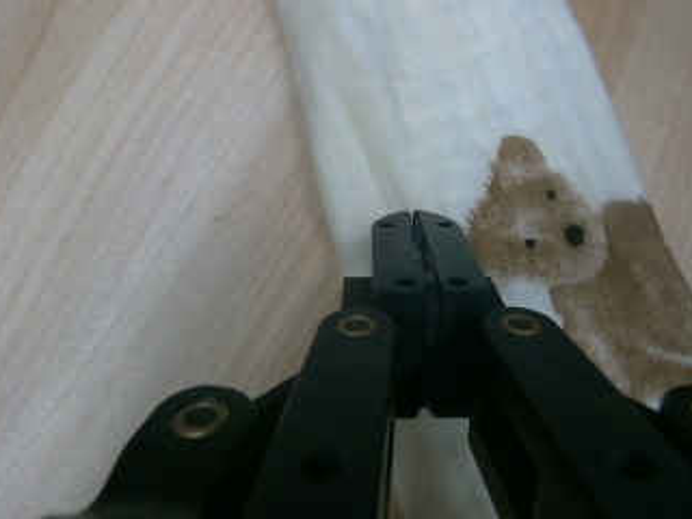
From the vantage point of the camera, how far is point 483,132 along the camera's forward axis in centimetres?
10.9

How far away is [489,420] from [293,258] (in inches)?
2.38

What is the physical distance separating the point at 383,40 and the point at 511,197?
0.163 ft

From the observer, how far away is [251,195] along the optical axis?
0.386 ft

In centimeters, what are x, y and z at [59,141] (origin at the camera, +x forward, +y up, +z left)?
(12.0, 2.9, 7.0)

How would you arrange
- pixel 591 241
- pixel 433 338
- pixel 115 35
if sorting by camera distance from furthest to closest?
pixel 115 35 > pixel 591 241 > pixel 433 338

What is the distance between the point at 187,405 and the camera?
63mm

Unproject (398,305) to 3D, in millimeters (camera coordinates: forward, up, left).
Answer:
(79, -8, -9)

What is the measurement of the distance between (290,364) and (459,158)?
6.1 centimetres

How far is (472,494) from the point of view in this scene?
0.292 feet

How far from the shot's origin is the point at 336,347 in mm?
70

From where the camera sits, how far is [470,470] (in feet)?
0.293

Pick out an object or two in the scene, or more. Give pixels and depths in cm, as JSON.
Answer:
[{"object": "folded cream cloth", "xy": [437, 98], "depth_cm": 11.1}]

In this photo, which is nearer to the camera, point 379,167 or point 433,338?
point 433,338

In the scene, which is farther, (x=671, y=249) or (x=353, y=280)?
(x=671, y=249)

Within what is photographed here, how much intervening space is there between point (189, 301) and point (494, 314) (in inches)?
2.79

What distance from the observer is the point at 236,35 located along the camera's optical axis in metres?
0.128

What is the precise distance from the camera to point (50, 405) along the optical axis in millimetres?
106
